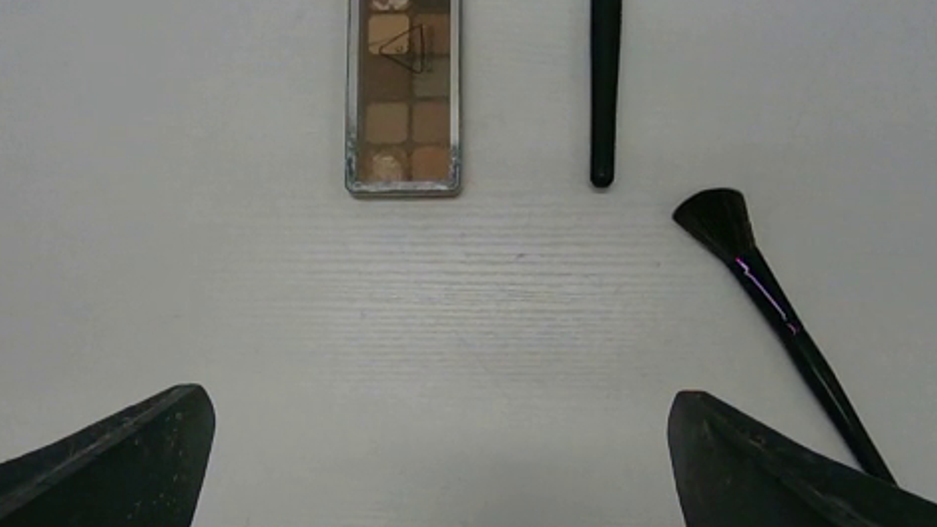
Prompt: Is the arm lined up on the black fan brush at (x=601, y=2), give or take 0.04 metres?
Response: no

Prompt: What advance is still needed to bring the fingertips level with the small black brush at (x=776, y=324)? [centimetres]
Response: 12.5 centimetres

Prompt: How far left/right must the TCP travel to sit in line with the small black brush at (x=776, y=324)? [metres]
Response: right 0.136 metres

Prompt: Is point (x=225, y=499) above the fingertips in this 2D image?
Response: no

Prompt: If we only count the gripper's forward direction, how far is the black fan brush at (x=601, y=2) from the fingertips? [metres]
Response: 0.244 metres

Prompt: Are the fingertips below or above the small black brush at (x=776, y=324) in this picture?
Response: below

